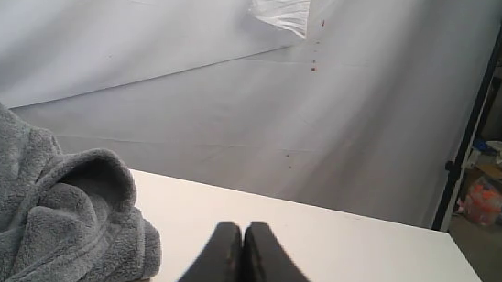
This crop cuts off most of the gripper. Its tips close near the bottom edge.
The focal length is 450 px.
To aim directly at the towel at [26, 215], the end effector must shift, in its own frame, down.
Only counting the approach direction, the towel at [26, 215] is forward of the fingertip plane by 29.7 centimetres.
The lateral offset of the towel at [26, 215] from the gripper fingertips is 20.4 centimetres left.
